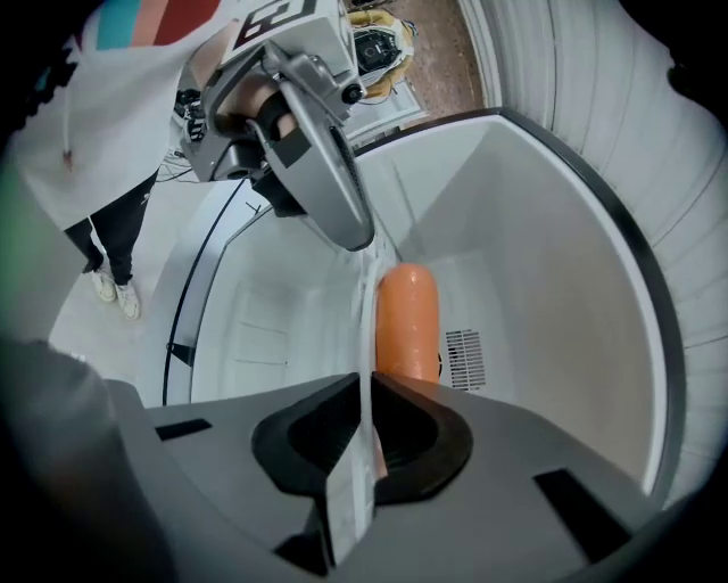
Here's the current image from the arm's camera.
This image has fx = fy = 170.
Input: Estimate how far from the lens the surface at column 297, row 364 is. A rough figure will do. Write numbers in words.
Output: twenty-eight centimetres
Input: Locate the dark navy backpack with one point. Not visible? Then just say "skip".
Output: skip
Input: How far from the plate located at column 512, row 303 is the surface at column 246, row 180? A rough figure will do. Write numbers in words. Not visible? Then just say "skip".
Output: skip
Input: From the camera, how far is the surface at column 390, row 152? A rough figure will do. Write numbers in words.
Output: thirteen centimetres
